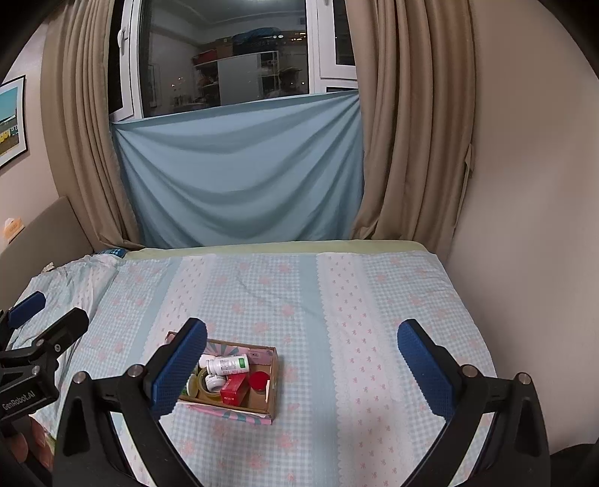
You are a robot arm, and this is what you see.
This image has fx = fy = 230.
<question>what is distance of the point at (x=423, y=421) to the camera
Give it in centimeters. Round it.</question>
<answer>38 cm.</answer>
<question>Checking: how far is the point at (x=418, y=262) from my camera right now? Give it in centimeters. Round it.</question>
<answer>84 cm.</answer>
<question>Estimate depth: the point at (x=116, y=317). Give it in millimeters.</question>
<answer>653 mm.</answer>
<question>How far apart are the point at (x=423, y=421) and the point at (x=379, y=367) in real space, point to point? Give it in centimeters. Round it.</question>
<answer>20 cm.</answer>
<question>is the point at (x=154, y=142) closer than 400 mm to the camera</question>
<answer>No.</answer>
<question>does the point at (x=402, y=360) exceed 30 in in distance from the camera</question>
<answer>No.</answer>
